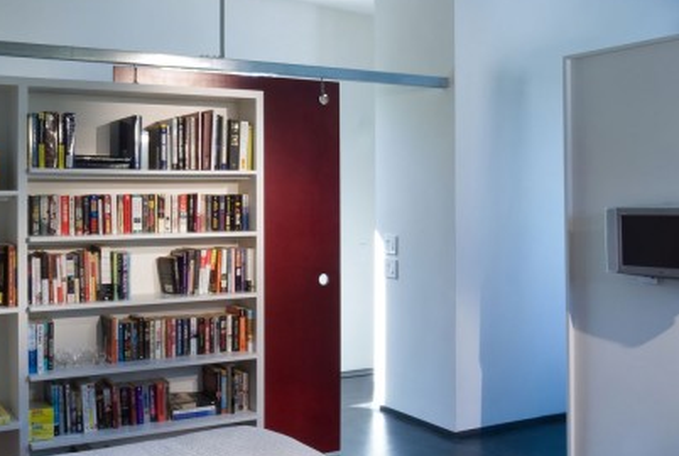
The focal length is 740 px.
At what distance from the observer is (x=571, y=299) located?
420cm

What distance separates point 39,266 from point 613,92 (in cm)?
298

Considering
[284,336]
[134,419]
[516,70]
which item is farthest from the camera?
[516,70]

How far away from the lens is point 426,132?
16.7 feet

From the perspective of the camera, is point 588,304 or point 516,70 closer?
point 588,304

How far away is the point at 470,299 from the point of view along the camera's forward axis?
4920 mm

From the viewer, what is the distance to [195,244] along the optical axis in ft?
13.5

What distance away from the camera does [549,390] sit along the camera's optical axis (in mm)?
5408

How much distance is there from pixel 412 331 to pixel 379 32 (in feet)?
7.01

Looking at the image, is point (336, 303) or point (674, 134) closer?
point (674, 134)

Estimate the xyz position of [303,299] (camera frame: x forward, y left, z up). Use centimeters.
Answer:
(451, 23, -44)

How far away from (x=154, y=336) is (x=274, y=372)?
896 mm

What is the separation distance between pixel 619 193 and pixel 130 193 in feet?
8.18

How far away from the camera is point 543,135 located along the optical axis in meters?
5.41

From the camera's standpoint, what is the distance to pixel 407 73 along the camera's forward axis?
5143mm

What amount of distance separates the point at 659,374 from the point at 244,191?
2.30 metres

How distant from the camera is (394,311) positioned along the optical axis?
5.32m

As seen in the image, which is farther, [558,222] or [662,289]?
[558,222]

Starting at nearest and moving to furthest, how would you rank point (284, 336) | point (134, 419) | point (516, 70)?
point (134, 419)
point (284, 336)
point (516, 70)

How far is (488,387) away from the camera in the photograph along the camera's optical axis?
5029 mm

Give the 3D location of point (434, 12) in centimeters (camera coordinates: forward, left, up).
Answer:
(504, -59, 139)

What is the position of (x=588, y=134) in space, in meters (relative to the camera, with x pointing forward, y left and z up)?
(4.12, -1.26, 0.48)

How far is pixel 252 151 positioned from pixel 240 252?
22.2 inches
